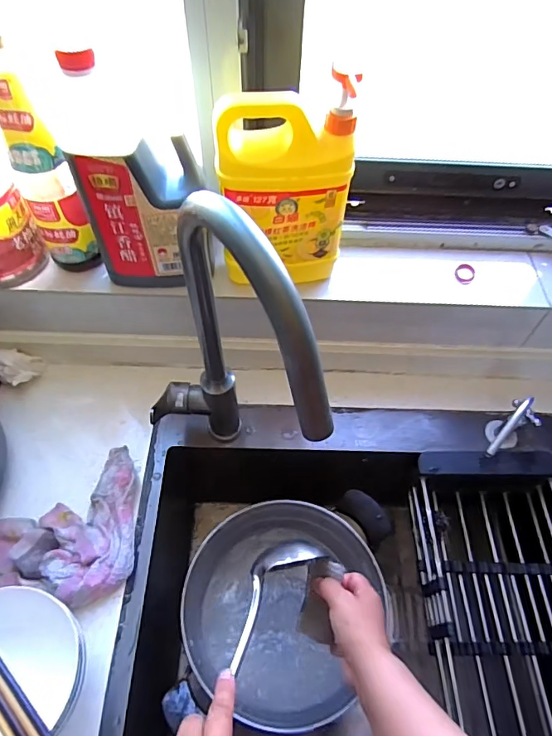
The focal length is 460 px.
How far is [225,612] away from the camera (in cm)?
65.2

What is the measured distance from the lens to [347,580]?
53.5 centimetres

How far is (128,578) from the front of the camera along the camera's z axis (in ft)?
1.77

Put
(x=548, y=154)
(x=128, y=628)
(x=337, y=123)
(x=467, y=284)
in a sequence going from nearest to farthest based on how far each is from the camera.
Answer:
(x=337, y=123) → (x=128, y=628) → (x=467, y=284) → (x=548, y=154)

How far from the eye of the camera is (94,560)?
0.51 metres

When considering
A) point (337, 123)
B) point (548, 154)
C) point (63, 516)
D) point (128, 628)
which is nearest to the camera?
point (337, 123)

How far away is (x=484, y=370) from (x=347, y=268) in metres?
0.26

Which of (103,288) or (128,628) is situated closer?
(128,628)

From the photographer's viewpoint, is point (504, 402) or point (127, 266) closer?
point (127, 266)

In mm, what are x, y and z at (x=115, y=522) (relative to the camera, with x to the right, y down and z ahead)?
(-190, 183, 549)

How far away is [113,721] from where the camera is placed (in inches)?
18.30

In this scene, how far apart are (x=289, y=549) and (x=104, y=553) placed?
206 millimetres

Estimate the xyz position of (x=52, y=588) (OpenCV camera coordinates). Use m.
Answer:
(-0.240, 0.237, 0.499)

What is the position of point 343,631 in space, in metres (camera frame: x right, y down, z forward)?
(0.066, 0.259, 0.456)

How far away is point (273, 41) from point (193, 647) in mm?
703

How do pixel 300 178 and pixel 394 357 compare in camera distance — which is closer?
pixel 300 178

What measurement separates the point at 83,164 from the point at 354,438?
467 mm

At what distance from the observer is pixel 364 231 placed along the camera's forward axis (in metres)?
0.64

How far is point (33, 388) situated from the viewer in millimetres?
671

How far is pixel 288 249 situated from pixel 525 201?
38.2 cm

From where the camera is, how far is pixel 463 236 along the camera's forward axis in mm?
657

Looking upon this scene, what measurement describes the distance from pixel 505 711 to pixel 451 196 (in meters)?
0.66

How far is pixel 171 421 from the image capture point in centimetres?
65.1
